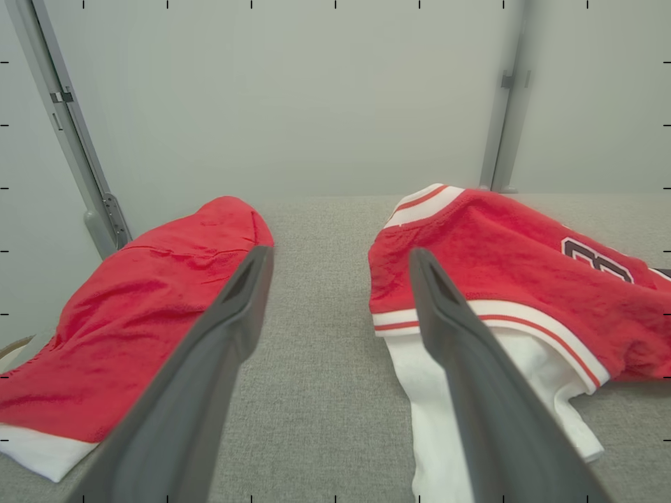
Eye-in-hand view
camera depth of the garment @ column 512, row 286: 21.3 centimetres.
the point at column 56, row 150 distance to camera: 67.4 centimetres.
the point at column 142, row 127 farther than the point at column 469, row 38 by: 11.2 centimetres.
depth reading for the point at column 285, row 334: 27.1 centimetres.
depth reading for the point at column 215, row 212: 37.4 centimetres.
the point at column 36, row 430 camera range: 20.5 centimetres.
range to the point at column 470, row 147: 80.2 centimetres.
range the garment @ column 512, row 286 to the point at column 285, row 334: 16.6 centimetres.
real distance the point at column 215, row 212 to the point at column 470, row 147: 65.2 centimetres.
